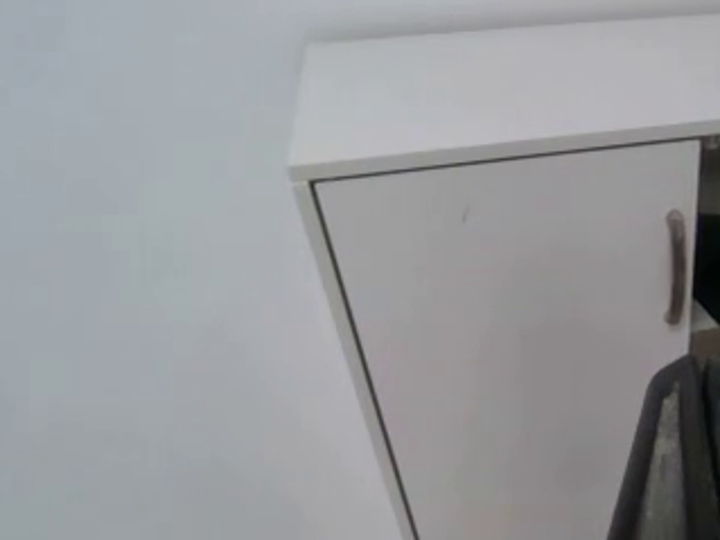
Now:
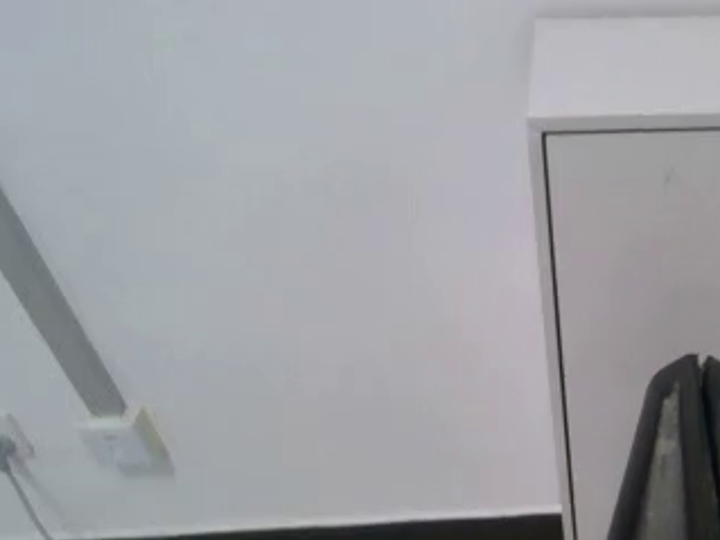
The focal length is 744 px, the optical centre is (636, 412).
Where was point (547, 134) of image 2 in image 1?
[315, 182]
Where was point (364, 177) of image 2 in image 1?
[136, 234]
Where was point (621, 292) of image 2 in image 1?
[433, 341]
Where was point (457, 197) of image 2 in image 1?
[252, 246]
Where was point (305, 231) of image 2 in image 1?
[74, 301]
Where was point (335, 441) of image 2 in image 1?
[155, 527]
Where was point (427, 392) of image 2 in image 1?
[256, 459]
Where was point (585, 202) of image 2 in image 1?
[372, 249]
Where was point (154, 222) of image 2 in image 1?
out of view
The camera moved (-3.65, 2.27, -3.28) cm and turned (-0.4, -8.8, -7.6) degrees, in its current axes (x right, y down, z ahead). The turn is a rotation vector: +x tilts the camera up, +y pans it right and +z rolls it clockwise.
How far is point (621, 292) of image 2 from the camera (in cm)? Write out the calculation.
In image 1: (433, 341)
Lens distortion: small
Corrected for the turn = (433, 341) rotated by (0.4, 8.8, 7.6) degrees = (562, 320)
Disparity in x = 562 − 621 = -59 px
Pixels from centre = 562 − 636 = -74 px
Depth = (focal length × move right − pixels from centre × move ahead) ÷ disparity = (744 × (-3.65) − (-74) × (-3.28)) ÷ (-59) = (-2715.6 − 242.72) ÷ (-59) = -2958.32 ÷ (-59) = 50.1 cm
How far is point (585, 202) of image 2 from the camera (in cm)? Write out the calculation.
In image 1: (372, 249)
Lens distortion: small
Corrected for the turn = (372, 249) rotated by (0.4, 8.8, 7.6) degrees = (517, 225)
Disparity in x = 517 − 585 = -68 px
Pixels from centre = 517 − 636 = -119 px
Depth = (focal length × move right − pixels from centre × move ahead) ÷ disparity = (744 × (-3.65) − (-119) × (-3.28)) ÷ (-68) = (-2715.6 − 390.32) ÷ (-68) = -3105.92 ÷ (-68) = 45.7 cm
